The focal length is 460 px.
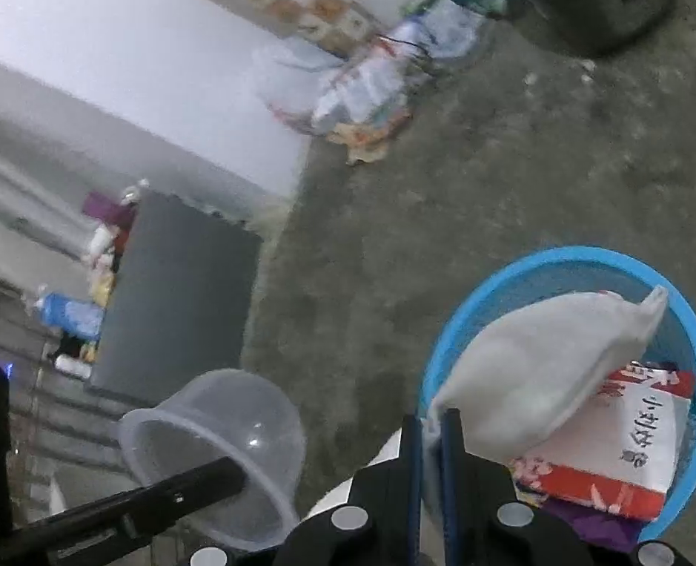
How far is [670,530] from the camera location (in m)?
0.324

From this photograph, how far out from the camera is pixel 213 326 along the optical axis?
1.204 metres

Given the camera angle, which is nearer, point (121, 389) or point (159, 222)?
point (121, 389)

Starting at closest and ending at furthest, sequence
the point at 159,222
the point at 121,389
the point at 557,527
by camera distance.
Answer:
the point at 557,527 → the point at 121,389 → the point at 159,222

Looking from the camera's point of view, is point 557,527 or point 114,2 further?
point 114,2

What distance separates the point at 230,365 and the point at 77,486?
2.259ft

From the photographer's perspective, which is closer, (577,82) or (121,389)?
(577,82)

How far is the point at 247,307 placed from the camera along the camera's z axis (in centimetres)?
128.7

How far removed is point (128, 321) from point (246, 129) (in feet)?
2.046

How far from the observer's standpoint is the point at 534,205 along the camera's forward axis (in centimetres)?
61.8

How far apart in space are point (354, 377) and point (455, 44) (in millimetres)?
739

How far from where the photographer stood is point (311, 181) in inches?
49.23

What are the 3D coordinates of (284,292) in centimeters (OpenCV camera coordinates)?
(-16.1, 2.3, 114.2)

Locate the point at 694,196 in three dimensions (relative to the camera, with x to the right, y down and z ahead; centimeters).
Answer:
(40.3, -11.3, 42.0)

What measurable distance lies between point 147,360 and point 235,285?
0.338 meters

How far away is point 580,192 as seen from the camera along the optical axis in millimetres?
560

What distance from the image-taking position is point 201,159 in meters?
1.185

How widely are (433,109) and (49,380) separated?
225.8cm

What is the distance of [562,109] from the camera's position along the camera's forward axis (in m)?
0.632

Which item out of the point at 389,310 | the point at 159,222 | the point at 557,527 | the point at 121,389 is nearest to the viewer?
the point at 557,527

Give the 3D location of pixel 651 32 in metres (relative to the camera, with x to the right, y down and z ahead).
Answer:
(0.458, -0.419, 0.528)

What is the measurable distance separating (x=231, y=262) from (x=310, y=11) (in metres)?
0.745

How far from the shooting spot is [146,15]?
107.8 cm
